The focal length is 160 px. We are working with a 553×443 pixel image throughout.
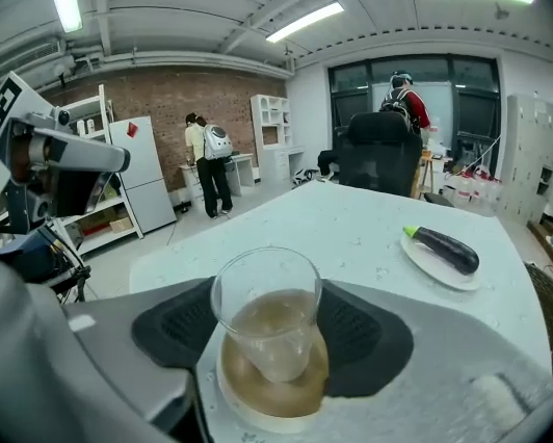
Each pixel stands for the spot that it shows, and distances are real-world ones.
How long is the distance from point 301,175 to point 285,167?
0.402 meters

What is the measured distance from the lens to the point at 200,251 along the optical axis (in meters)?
0.315

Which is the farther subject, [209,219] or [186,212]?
[186,212]

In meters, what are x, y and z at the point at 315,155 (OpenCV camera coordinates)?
(0.937, -1.540, 3.456)

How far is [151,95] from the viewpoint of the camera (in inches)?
60.07

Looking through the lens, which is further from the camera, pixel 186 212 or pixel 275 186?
pixel 275 186

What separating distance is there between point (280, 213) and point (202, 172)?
5.751 ft

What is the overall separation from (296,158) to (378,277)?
378.6 cm

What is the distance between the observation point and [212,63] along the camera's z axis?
1.765 meters

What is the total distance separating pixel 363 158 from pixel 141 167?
228.9 centimetres

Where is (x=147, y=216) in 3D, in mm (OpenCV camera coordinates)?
(-1714, -21, 1718)

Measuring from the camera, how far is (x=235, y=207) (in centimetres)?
234.0

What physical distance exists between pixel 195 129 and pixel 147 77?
57.44 inches

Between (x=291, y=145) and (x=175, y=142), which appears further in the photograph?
(x=291, y=145)

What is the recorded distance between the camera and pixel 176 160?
2207 millimetres

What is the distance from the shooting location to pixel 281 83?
3.025 meters

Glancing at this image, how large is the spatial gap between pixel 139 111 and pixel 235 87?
1.845m

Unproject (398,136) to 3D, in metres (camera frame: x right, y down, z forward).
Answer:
(0.662, -0.431, 0.651)

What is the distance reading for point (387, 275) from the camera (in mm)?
222

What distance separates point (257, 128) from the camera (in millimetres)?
2901

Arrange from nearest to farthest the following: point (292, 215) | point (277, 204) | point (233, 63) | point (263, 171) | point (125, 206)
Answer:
1. point (292, 215)
2. point (277, 204)
3. point (125, 206)
4. point (233, 63)
5. point (263, 171)

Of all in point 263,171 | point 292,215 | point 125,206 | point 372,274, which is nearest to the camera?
point 372,274

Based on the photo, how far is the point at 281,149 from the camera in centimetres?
293.1
